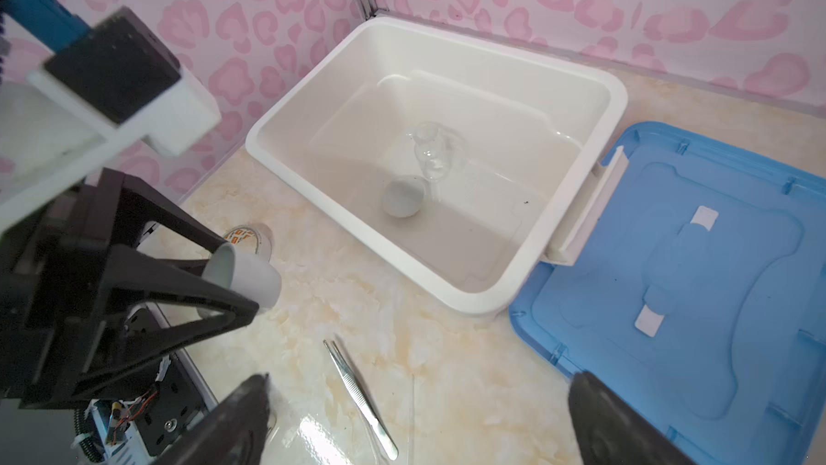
- Need the left-right offset of the blue lid near (752,292) wrt the fingertips.
- right 34.0 centimetres
- Need the left-right offset of the white tub near (529,110) wrt the fingertips.
- right 12.7 centimetres
- Need the left-right offset of the metal tweezers near (348,378) wrt the fingertips.
- left 7.8 centimetres
- What's the range from the camera to the blue lid near (752,292)?
- roughly 31.0 centimetres
